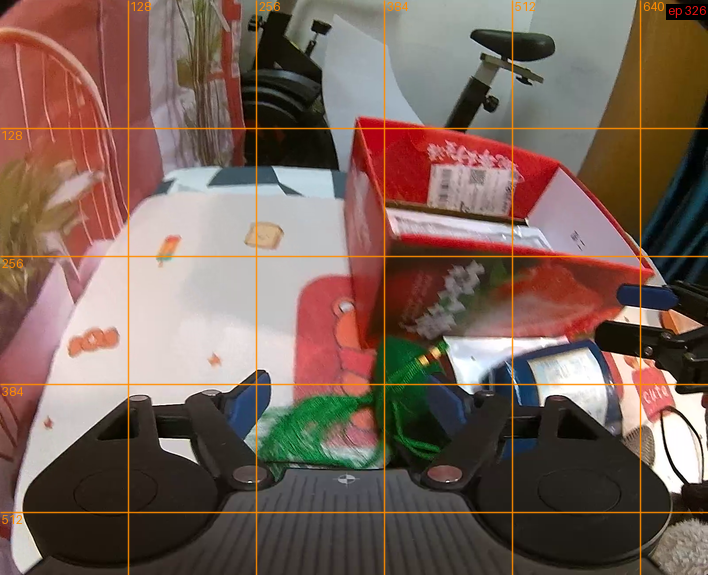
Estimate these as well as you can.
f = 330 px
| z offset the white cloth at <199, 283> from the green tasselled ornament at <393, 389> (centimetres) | 9.9 |
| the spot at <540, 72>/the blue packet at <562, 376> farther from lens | spot at <540, 72> |
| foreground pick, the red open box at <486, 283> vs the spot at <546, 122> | red open box at <486, 283> |
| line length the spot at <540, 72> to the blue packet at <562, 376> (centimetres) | 108.3 |
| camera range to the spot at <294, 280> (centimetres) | 33.7 |
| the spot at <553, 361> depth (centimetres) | 22.1 |
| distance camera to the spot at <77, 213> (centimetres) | 25.7 |
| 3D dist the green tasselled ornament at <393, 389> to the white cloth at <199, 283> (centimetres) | 22.3 |
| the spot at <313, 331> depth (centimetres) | 30.0 |
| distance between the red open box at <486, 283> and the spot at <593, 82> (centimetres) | 82.4 |
